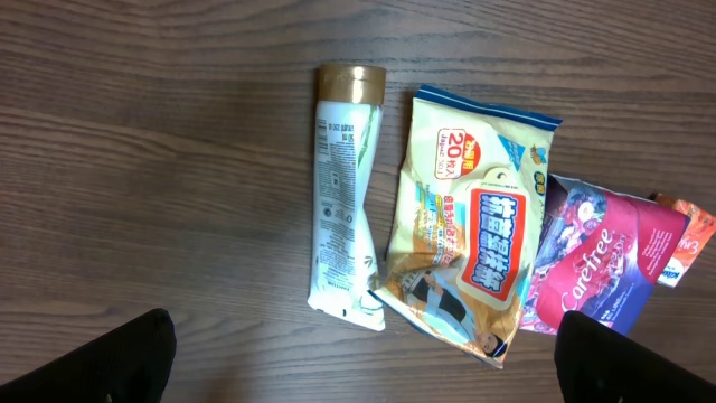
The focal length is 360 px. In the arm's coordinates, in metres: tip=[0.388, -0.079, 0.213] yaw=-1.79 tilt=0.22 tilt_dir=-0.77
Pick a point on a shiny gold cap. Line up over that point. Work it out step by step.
Shiny gold cap: pixel (351, 83)
Where the gripper would land: (329, 183)
Gap right in the picture ~ 0.016 m
Gap up in the picture ~ 0.070 m
Picture right, in the arm's axes = (cos(yaw), sin(yaw)) = (cos(-1.79), sin(-1.79)) = (-0.217, -0.976)
Picture up, in the arm's axes = (-sin(yaw), cos(yaw)) = (0.976, -0.217)
Move = gap right * picture right + gap up * picture up = 0.016 * (-0.217, -0.976) + 0.070 * (0.976, -0.217) = (0.065, -0.031) m
New position = tip + move = (0.388, -0.079) + (0.065, -0.031) = (0.453, -0.110) m
Length of the move = sqrt(0.065**2 + (-0.031)**2) = 0.072 m
Already lined up (within 0.02 m)? 0.072 >= 0.02, so no
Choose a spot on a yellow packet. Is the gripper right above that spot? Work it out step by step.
Yellow packet: pixel (473, 172)
Where the gripper would land: (329, 183)
Gap right in the picture ~ 0.109 m
Gap up in the picture ~ 0.007 m
Picture right, in the arm's axes = (cos(yaw), sin(yaw)) = (cos(-1.79), sin(-1.79)) = (-0.217, -0.976)
Picture up, in the arm's axes = (-sin(yaw), cos(yaw)) = (0.976, -0.217)
Move = gap right * picture right + gap up * picture up = 0.109 * (-0.217, -0.976) + 0.007 * (0.976, -0.217) = (-0.017, -0.108) m
New position = tip + move = (0.388, -0.079) + (-0.017, -0.108) = (0.371, -0.187) m
Length of the move = sqrt((-0.017)**2 + (-0.108)**2) = 0.109 m
Lined up (within 0.02 m)? 0.109 >= 0.02, so no
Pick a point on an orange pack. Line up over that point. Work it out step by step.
Orange pack: pixel (697, 225)
Where the gripper would land: (329, 183)
Gap right in the picture ~ 0.330 m
Gap up in the picture ~ -0.045 m
Picture right, in the arm's axes = (cos(yaw), sin(yaw)) = (cos(-1.79), sin(-1.79)) = (-0.217, -0.976)
Picture up, in the arm's axes = (-sin(yaw), cos(yaw)) = (0.976, -0.217)
Move = gap right * picture right + gap up * picture up = 0.330 * (-0.217, -0.976) + (-0.045) * (0.976, -0.217) = (-0.116, -0.312) m
New position = tip + move = (0.388, -0.079) + (-0.116, -0.312) = (0.272, -0.391) m
Length of the move = sqrt((-0.116)**2 + (-0.312)**2) = 0.333 m
Already lined up (within 0.02 m)? 0.333 >= 0.02, so no
